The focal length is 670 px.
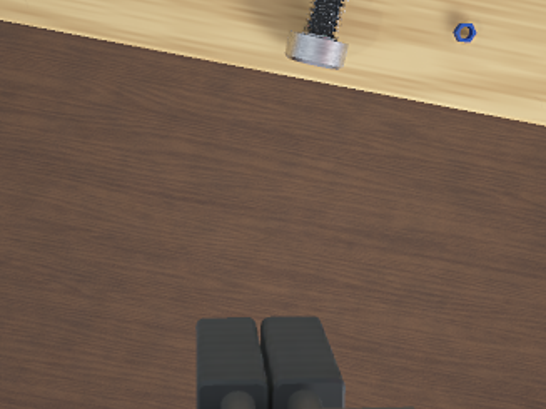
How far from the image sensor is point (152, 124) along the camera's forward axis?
1.226 m

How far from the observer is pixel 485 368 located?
4.698 feet

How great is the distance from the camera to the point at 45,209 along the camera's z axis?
4.121ft

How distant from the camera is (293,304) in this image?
4.451ft

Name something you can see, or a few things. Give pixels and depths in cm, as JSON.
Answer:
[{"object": "bolt", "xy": [326, 9], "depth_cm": 33.4}, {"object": "nut", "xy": [458, 32], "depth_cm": 36.1}]
